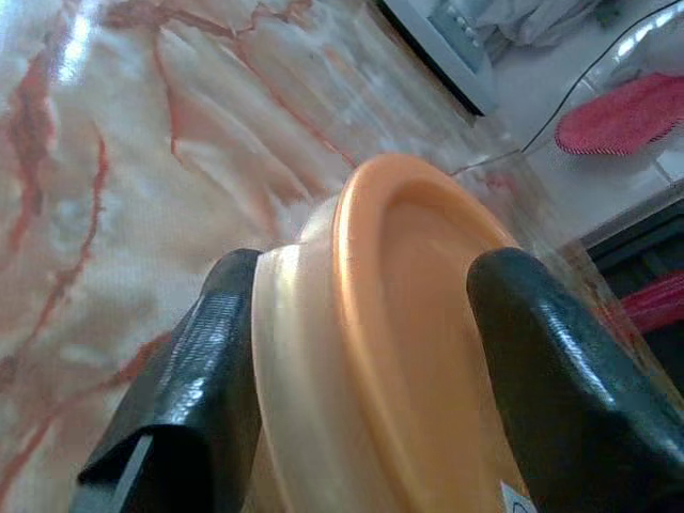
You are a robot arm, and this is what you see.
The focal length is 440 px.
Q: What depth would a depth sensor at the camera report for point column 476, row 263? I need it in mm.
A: The depth is 94 mm.
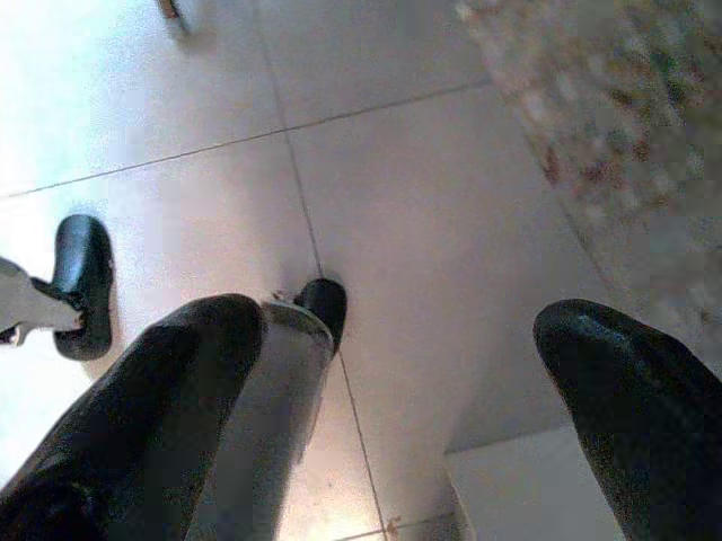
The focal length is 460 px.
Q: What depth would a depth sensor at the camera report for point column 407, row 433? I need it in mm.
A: The depth is 608 mm.
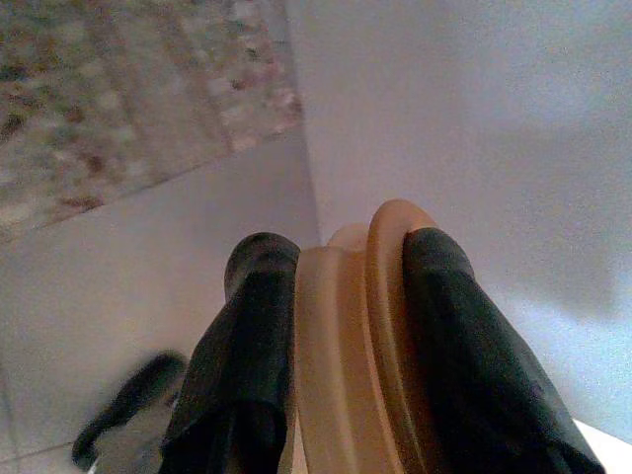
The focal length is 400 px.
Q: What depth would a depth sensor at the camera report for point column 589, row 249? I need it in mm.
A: The depth is 254 mm.
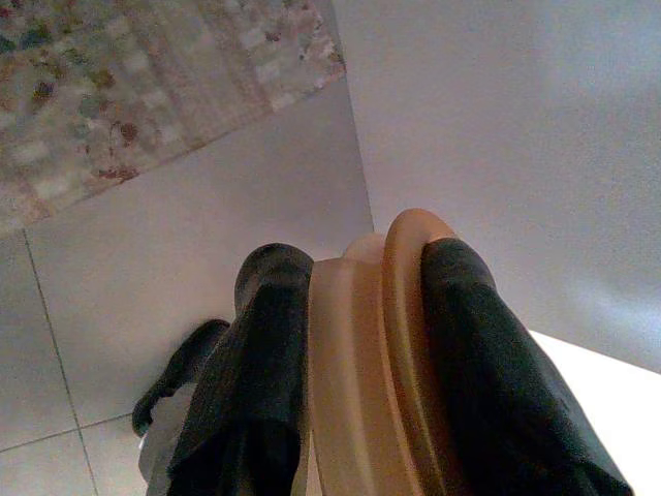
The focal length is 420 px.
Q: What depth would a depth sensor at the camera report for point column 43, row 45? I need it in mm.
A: The depth is 531 mm.
